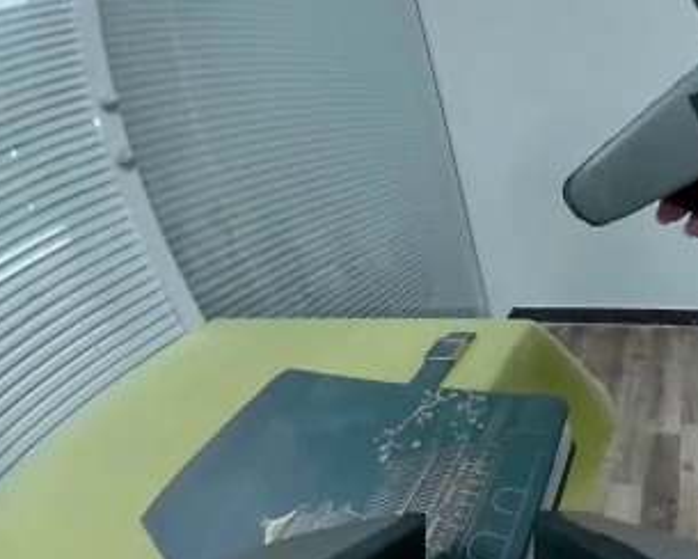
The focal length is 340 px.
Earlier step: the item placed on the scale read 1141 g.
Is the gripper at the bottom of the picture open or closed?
Open
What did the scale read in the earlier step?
1141 g
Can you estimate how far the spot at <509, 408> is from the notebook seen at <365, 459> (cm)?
Approx. 7.2 cm.
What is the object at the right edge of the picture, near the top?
It is a grey, rounded, elongated object held by a hand that is only partly in view.
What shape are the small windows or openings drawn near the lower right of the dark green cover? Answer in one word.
Arched
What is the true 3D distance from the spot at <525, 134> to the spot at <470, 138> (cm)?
Approx. 21.3 cm.
